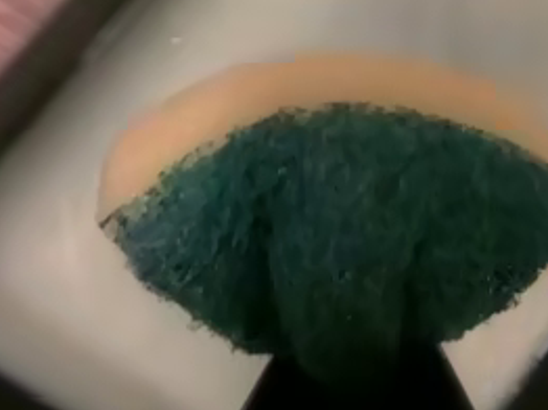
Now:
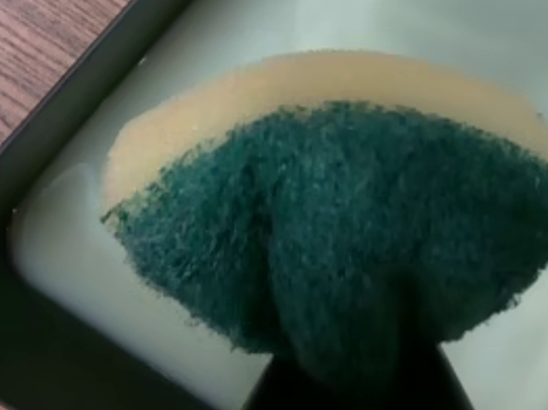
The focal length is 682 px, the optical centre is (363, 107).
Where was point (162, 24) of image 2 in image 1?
[59, 75]
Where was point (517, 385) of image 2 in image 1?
out of view
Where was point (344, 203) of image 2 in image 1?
moved
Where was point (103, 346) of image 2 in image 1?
[8, 393]
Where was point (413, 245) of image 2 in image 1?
moved
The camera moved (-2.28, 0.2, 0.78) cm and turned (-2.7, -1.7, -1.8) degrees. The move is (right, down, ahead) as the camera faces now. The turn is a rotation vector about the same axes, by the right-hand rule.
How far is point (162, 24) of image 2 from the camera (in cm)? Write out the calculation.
Same point in image 1: (59, 75)
Lens distortion: small
Without the rotation = (59, 75) rotated by (2.7, 1.7, 1.8) degrees = (84, 34)
Disparity in x = 84 − 162 = -78 px
Pixels from centre = 84 − 363 = -279 px
Depth = (focal length × move right − pixels from centre × move ahead) / disparity = (682 × (-2.28) − (-279) × 0.78) / (-78) = (-1554.96 − (-217.62)) / (-78) = -1337.34 / (-78) = 17.1 cm
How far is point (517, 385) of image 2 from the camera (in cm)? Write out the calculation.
Same point in image 1: out of view, so can't triangulate
Depth ≈ 21.3 cm
